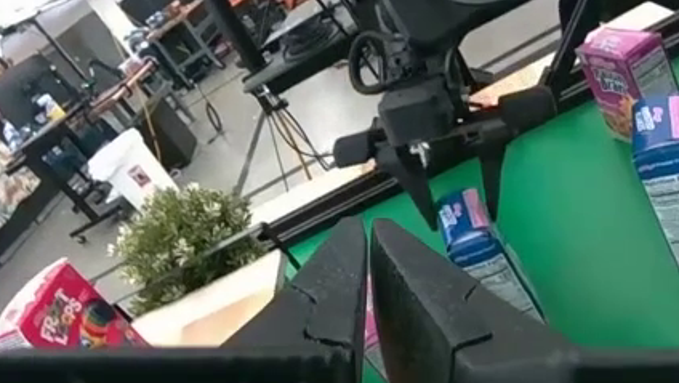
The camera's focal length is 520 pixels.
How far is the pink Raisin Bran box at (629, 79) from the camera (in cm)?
48.8
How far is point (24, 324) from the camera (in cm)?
38.0
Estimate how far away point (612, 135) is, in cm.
57.5
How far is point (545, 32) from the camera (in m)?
2.620
